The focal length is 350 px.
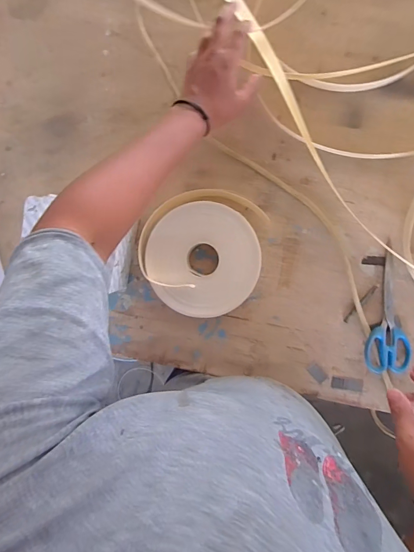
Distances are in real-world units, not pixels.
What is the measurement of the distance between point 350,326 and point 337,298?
0.170ft

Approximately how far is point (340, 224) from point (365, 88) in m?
0.21

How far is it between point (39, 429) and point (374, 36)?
675 mm

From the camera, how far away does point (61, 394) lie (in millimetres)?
233

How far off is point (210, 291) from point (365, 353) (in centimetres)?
26.4

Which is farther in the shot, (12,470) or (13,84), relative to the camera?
(13,84)

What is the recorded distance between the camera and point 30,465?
0.19 meters

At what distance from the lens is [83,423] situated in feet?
0.73

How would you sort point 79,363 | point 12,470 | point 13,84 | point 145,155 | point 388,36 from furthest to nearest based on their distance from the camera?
point 13,84
point 388,36
point 145,155
point 79,363
point 12,470

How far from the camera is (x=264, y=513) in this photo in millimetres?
217

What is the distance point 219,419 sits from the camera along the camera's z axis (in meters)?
0.28

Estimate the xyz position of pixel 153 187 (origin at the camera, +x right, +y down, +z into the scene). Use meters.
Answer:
(-0.062, -0.103, 0.410)

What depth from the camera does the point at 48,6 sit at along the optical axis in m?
0.58

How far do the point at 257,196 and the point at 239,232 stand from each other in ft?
0.26

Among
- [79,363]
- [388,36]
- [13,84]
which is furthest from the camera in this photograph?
[13,84]

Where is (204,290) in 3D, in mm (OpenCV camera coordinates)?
(-4, 23, 549)

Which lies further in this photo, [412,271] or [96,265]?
[412,271]

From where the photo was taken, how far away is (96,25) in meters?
0.58

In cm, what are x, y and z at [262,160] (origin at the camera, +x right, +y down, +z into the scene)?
(8.9, -18.6, 56.8)

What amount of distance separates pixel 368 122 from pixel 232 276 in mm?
316

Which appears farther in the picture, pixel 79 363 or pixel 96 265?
pixel 96 265

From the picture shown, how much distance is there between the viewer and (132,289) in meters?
0.60

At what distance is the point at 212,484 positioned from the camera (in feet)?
0.73
